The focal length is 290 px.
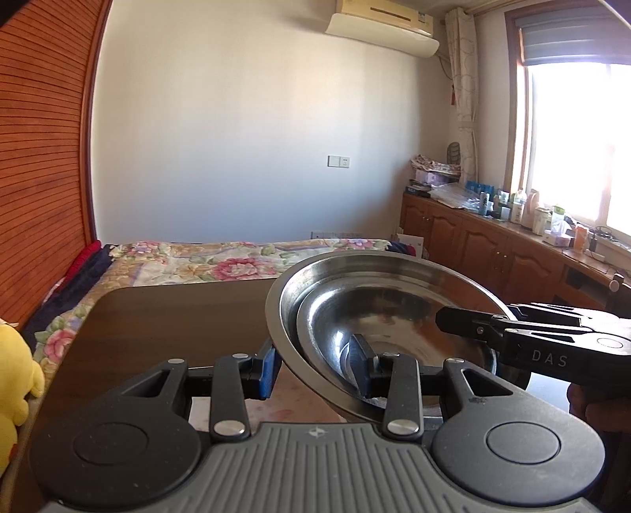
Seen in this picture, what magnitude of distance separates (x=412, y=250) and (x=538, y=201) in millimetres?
811

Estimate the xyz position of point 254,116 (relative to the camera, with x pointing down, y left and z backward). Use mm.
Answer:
(-1090, 438, -1780)

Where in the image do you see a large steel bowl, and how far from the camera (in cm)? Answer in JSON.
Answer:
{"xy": [378, 272], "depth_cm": 22.6}

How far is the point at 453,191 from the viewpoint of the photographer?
182.0 cm

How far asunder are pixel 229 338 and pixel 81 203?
3.541 feet

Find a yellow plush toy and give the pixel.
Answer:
[15,378]

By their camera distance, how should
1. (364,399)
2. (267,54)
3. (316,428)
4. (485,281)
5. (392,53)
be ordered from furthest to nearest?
(392,53) → (267,54) → (485,281) → (364,399) → (316,428)

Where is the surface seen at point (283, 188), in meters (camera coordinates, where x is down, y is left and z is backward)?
(-0.622, 0.248, -2.036)

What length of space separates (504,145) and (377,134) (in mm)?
959

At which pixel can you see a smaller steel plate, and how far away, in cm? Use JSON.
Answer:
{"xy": [378, 315], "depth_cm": 21.4}

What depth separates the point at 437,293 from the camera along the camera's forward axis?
22.0cm

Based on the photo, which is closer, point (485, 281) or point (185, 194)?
point (485, 281)

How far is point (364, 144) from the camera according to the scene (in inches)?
80.12

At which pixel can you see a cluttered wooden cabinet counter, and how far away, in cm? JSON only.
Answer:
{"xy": [512, 237], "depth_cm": 125.7}

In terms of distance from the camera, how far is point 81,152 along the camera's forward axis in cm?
80.5

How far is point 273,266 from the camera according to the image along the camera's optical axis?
1217 mm

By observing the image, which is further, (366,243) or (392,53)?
(392,53)

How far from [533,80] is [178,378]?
2.377m

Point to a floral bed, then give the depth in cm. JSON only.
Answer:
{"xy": [221, 260], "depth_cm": 122.5}

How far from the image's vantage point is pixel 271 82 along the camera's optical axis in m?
1.702

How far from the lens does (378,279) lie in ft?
0.725

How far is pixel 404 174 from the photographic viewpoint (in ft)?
7.217

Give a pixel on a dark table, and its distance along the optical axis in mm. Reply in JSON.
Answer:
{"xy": [165, 315], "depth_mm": 366}
